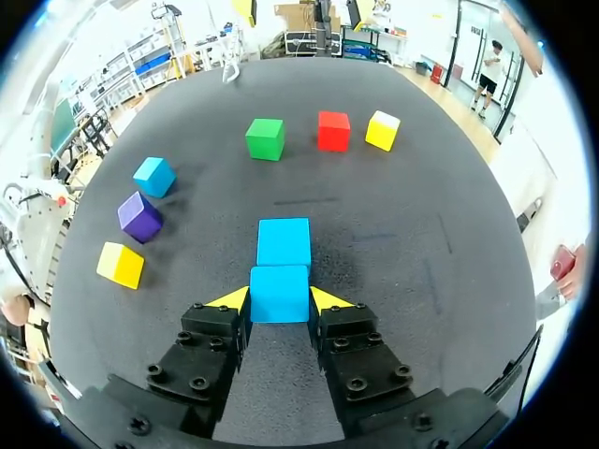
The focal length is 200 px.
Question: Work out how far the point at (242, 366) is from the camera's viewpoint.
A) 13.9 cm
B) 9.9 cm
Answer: B

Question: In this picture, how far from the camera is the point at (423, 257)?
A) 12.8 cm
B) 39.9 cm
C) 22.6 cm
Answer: A

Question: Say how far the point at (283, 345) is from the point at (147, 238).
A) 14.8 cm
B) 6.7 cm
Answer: A

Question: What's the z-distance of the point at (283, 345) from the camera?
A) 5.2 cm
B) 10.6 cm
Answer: B

